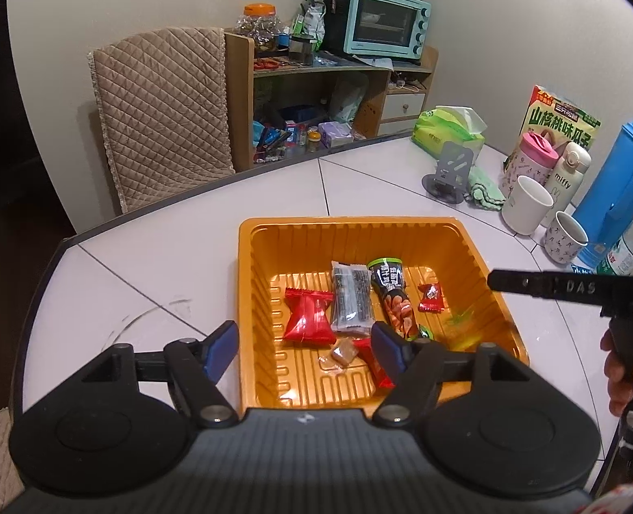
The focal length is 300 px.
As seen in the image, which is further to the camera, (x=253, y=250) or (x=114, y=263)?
(x=114, y=263)

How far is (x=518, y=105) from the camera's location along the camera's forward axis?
0.916 m

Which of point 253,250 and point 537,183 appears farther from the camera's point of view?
point 537,183

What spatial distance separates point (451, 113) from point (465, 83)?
75.0 cm

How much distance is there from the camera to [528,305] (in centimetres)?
37.3

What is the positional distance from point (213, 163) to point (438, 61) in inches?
42.68

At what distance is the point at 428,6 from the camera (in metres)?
0.904

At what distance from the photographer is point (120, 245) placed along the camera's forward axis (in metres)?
0.358

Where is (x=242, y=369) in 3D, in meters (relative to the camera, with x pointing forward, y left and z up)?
(0.215, 0.055, -0.086)

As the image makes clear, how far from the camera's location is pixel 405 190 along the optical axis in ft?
1.681

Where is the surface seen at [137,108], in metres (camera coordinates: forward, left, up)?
(0.732, 0.548, 0.459)

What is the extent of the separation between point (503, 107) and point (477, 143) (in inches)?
27.89

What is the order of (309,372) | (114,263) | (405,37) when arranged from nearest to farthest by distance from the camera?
1. (309,372)
2. (114,263)
3. (405,37)

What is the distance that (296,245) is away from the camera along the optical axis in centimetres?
34.1

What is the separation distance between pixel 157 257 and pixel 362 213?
30.1 cm

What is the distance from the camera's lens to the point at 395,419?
2.30 inches

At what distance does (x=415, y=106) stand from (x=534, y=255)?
1.061 metres

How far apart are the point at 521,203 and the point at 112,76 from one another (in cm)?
106.3

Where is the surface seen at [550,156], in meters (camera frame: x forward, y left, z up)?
(0.439, -0.463, 0.194)

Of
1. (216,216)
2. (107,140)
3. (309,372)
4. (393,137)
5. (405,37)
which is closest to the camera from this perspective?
(309,372)

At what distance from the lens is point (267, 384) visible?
9.48 inches

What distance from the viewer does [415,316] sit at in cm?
34.1
